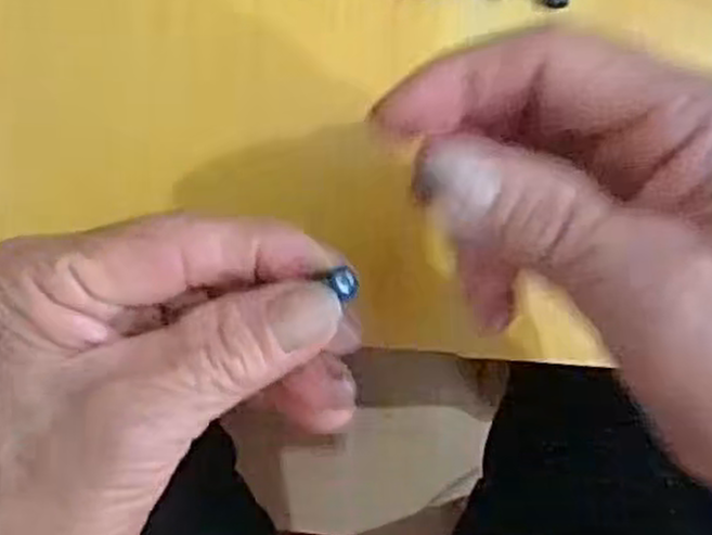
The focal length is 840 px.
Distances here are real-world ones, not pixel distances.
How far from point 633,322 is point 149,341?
105 millimetres

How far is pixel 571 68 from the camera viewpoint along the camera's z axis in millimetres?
186

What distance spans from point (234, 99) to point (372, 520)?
58.6 cm

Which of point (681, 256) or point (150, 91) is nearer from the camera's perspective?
point (681, 256)

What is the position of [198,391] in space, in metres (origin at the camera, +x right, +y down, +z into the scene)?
(-0.036, 0.028, 0.186)

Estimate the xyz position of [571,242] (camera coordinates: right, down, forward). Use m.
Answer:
(0.044, -0.005, 0.179)

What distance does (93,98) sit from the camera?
0.835ft

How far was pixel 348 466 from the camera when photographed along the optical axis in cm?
78.1

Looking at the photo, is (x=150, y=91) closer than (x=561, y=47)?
No

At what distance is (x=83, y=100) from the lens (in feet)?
0.833

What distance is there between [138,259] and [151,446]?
4.2 centimetres

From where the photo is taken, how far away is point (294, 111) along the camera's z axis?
266mm

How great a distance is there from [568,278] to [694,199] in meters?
0.031

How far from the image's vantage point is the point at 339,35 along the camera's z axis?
0.890 ft

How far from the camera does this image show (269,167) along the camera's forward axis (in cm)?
26.4

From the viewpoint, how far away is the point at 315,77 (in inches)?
10.57

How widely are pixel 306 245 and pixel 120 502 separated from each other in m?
0.072

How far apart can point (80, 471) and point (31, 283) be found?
4.4 cm

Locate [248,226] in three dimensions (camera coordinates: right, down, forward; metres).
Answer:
(-0.026, -0.010, 0.197)

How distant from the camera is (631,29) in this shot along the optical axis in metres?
0.288
